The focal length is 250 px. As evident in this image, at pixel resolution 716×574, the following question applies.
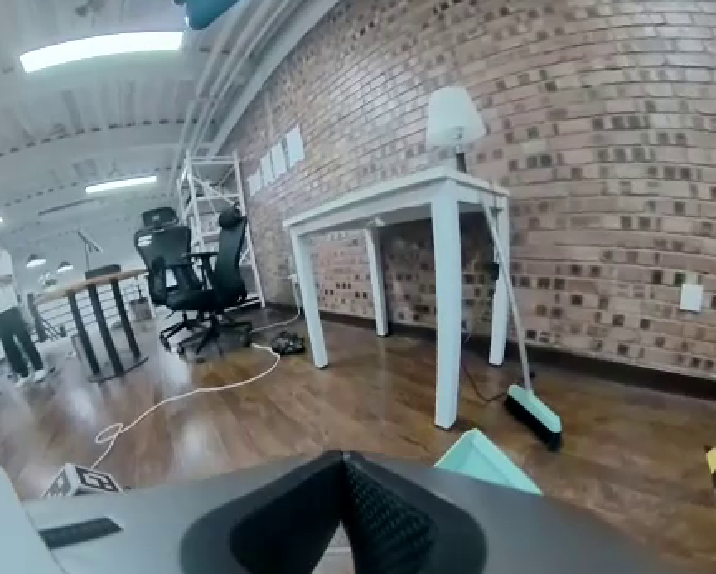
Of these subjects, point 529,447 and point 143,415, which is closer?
point 529,447

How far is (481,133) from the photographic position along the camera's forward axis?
0.79 meters

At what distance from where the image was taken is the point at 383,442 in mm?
683

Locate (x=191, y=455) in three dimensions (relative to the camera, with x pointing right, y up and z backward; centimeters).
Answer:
(-57.8, -57.1, -63.7)

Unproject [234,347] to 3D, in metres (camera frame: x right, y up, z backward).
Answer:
(-0.910, -0.431, -1.669)

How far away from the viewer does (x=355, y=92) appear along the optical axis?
137.6 cm

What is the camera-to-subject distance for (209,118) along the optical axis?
2.62 m

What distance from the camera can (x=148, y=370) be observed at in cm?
137.4

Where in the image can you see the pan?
[484,460]

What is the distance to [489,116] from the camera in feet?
3.05

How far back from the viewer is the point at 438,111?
0.79 metres

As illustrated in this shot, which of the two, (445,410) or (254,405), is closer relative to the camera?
(445,410)

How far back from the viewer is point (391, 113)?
125.6 cm

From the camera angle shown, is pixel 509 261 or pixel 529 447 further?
pixel 509 261

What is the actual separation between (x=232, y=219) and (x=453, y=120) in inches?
67.17

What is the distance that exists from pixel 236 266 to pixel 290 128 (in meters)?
1.22

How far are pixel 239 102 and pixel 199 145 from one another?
4.220 feet

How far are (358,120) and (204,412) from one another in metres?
1.78
